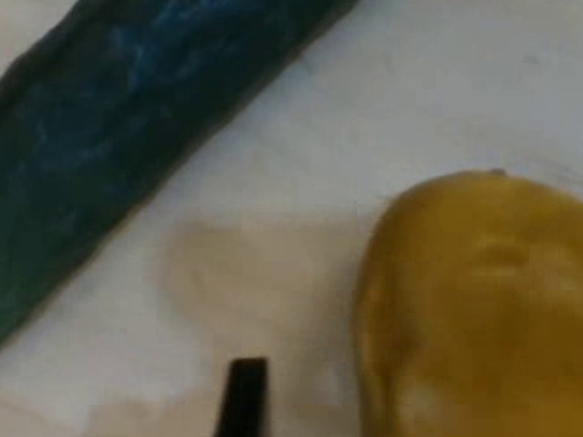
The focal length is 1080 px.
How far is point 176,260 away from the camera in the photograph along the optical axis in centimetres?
25.2

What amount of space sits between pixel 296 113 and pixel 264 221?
2.6cm

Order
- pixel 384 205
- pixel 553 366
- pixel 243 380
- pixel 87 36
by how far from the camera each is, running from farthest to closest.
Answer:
pixel 384 205, pixel 87 36, pixel 553 366, pixel 243 380

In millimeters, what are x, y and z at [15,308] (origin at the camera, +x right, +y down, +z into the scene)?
(-59, 19, 232)

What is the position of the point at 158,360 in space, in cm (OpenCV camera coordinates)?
(-3.1, 3.3, 25.2)

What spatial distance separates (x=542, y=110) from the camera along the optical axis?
24.2cm

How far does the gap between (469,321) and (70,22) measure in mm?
103

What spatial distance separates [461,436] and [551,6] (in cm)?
10.4

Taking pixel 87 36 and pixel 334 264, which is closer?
pixel 87 36

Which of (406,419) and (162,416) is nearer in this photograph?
(406,419)

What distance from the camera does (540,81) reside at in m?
0.242

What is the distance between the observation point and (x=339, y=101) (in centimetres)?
24.8

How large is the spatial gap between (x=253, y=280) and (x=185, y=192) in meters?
0.026

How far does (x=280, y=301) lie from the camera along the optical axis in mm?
248

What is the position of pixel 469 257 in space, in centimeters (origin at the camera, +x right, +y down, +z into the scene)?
(3.3, 0.7, 19.9)

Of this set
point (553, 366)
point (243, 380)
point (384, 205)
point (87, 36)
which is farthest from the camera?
point (384, 205)

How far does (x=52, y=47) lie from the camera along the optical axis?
224 millimetres

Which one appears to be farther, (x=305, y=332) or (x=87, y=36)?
(x=305, y=332)

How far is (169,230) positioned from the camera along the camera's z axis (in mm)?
253

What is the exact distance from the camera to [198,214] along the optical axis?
9.92 inches

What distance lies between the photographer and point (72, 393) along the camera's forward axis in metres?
0.254

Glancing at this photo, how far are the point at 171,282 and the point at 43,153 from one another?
0.048 meters

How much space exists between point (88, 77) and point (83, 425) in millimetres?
84
